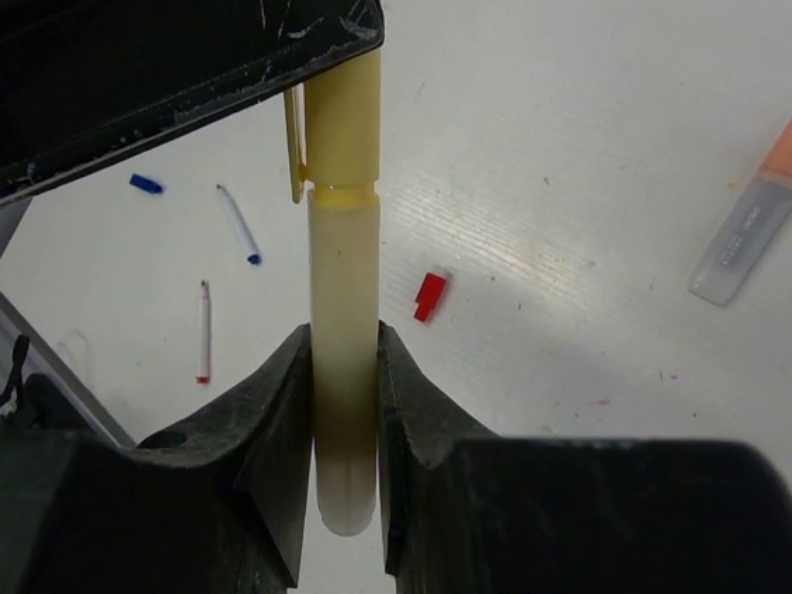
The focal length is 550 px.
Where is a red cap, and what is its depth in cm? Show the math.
Pixel: (430, 294)
Edges: (419, 318), (440, 269)
Apparent span = sqrt((440 - 419)^2 + (318 - 269)^2) = 53 px
Real span ≈ 3.9 cm
Depth = focal length * real span / apparent span = 550 * 3.9 / 53 = 40.5 cm
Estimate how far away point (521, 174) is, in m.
0.385
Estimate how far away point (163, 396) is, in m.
0.486
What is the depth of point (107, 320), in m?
0.533
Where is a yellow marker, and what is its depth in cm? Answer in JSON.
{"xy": [340, 165], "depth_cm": 10.7}
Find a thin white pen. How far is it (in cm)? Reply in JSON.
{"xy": [233, 214], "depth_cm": 48.8}
